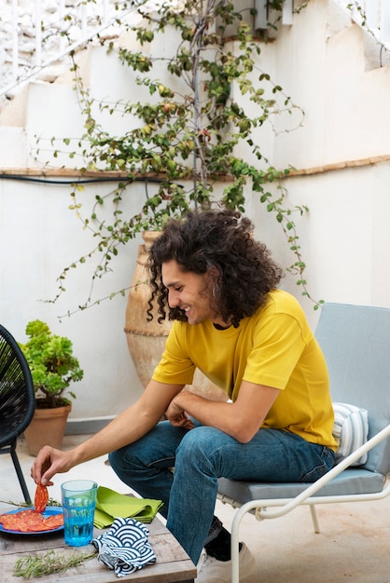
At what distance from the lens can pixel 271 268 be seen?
7.09 ft

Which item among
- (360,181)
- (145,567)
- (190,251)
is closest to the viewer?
(145,567)

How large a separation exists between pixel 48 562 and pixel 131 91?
125 inches

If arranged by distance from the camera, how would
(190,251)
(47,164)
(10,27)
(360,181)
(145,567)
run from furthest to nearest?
(10,27), (47,164), (360,181), (190,251), (145,567)

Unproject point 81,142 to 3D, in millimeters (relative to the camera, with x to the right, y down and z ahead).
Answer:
(-607, -801, 4164)

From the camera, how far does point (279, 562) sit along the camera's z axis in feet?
8.46

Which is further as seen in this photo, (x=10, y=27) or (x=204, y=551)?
(x=10, y=27)

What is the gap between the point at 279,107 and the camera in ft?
14.0

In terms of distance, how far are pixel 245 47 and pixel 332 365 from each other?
213 centimetres

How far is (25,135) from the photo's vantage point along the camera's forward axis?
4102 millimetres

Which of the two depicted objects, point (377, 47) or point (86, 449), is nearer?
point (86, 449)

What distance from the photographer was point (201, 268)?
6.64 ft

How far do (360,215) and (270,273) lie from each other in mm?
1482

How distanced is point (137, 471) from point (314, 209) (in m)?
2.02

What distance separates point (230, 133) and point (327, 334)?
1.86 metres

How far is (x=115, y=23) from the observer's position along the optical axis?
15.0ft

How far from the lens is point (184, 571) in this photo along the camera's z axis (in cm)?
153

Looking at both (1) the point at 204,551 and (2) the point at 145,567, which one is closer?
(2) the point at 145,567

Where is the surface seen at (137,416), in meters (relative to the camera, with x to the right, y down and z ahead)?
(-0.16, 0.36, 2.23)

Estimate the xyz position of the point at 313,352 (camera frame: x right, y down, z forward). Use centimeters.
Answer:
(32, 17, 214)

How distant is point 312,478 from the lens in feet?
6.93

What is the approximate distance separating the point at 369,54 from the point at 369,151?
1.52ft

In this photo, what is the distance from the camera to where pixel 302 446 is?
6.91ft
